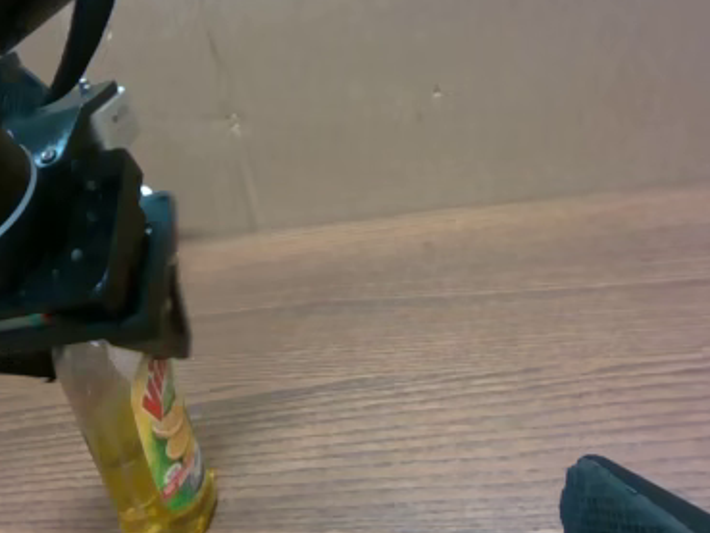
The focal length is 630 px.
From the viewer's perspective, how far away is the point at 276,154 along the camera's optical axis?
0.610 m

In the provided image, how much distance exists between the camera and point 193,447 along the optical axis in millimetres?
299

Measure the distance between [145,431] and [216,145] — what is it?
39.1 cm

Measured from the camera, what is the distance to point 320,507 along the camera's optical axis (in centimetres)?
32.2

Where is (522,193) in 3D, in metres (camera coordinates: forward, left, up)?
(0.615, -0.155, 0.069)

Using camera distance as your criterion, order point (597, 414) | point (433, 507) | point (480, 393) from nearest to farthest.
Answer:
point (433, 507) → point (597, 414) → point (480, 393)

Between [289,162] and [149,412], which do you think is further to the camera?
[289,162]

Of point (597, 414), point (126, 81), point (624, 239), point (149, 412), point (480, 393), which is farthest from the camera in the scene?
point (126, 81)

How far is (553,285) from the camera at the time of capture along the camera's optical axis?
0.482 m

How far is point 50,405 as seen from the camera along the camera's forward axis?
424 millimetres

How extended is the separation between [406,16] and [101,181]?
40.3cm

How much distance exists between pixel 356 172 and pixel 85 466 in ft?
1.208

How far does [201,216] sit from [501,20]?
340 mm

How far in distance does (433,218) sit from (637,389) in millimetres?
279

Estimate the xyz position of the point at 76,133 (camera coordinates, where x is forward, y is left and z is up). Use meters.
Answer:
(0.230, 0.109, 0.052)

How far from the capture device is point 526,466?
1.091 ft

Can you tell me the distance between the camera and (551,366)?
400 millimetres

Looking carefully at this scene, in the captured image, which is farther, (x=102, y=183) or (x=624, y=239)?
(x=624, y=239)

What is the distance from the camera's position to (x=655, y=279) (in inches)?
18.54

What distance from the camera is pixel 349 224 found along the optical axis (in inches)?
24.79

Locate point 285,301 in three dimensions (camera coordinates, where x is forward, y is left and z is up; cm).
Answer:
(51.3, 5.8, -2.8)

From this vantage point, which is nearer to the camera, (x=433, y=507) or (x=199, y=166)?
(x=433, y=507)

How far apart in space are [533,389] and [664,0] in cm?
35.1
